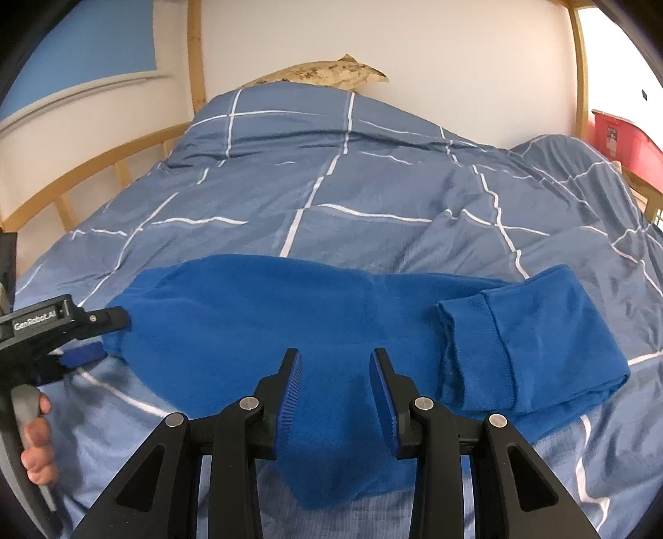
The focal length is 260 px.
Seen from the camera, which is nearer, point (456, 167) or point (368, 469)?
point (368, 469)

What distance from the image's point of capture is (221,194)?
1.351 feet

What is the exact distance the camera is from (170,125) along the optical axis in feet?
2.80

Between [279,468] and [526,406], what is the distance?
0.499ft

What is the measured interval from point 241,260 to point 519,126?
3.953 feet

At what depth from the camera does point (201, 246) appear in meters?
0.30

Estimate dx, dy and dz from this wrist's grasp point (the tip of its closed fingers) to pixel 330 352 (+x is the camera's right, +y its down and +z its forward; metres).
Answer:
(-0.004, 0.008, 0.035)

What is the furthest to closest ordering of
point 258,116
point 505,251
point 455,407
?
point 258,116
point 505,251
point 455,407

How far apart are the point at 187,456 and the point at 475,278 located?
0.25m

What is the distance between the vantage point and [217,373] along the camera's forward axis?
0.14 meters

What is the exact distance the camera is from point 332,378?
14.8 cm

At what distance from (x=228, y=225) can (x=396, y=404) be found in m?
0.33

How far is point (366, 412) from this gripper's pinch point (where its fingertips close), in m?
0.04

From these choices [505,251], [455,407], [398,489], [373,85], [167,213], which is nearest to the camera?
[398,489]

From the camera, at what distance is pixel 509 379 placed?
0.420ft

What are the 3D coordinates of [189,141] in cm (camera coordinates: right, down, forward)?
(-45.2, -44.9, 60.9)

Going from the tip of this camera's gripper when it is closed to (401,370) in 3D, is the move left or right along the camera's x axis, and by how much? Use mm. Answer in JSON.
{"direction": "right", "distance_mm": 42}

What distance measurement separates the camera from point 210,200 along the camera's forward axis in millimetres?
399

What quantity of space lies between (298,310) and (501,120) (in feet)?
3.78

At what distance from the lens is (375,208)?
0.34 m

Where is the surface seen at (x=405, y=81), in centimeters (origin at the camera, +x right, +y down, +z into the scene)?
(28.4, -81.7, 75.7)

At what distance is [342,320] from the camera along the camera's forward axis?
19.1 centimetres

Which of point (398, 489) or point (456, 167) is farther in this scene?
point (456, 167)

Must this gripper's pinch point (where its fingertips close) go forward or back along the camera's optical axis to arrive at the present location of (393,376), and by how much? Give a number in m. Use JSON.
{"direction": "back", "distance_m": 0.036}

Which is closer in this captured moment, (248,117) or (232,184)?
(232,184)

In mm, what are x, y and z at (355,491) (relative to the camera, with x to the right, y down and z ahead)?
(10, 104, 98)

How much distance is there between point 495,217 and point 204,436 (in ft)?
1.42
